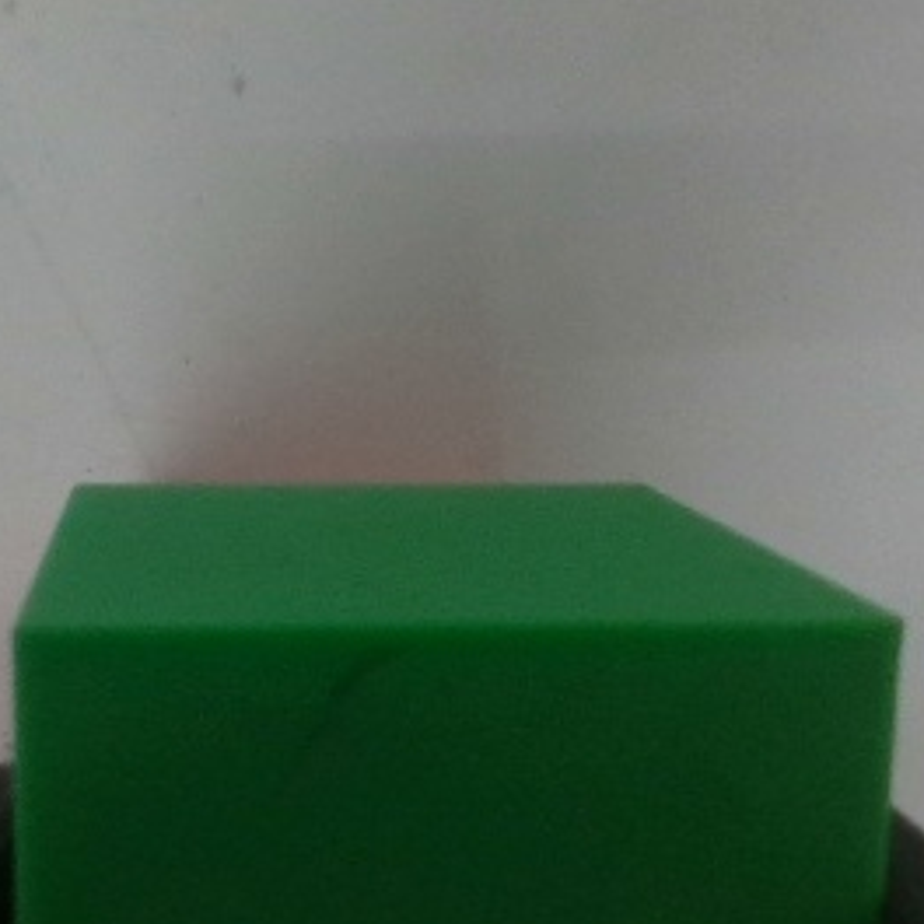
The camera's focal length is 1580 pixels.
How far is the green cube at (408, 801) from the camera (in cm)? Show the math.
Physical size: about 5.6 cm
Edges: (19, 801), (887, 801)
Apparent size = 887 - 19 = 868 px
Depth = focal length * physical size / apparent size = 1580 * 5.6 / 868 = 10.2 cm
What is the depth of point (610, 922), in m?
0.105
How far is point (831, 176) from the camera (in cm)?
20.7
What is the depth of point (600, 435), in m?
0.208
